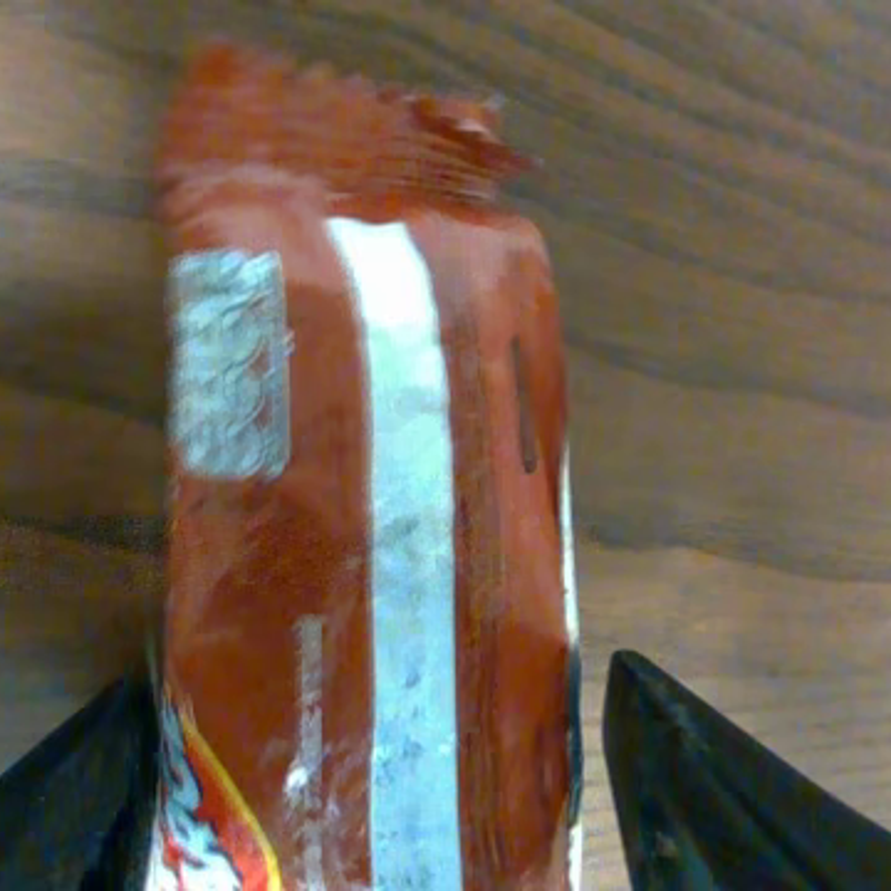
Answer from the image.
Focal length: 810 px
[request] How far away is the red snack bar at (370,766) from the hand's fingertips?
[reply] 1.9 cm
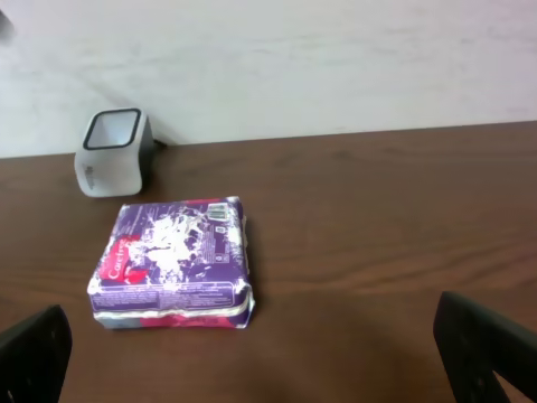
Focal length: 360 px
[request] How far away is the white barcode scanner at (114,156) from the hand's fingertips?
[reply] 42.1 cm
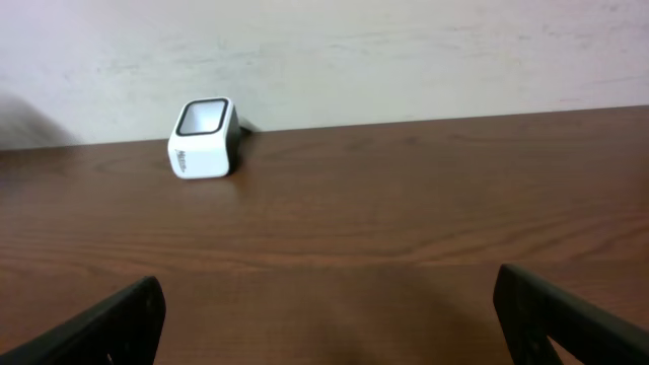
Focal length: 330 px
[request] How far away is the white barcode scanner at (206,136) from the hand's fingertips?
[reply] 42.0 cm
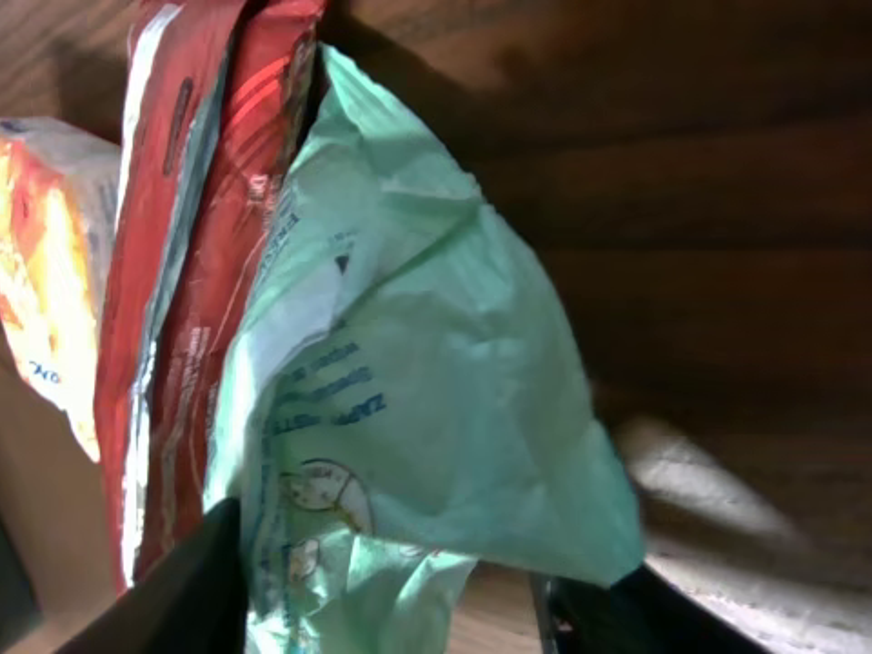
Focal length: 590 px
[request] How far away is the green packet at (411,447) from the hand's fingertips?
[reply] 3.6 cm
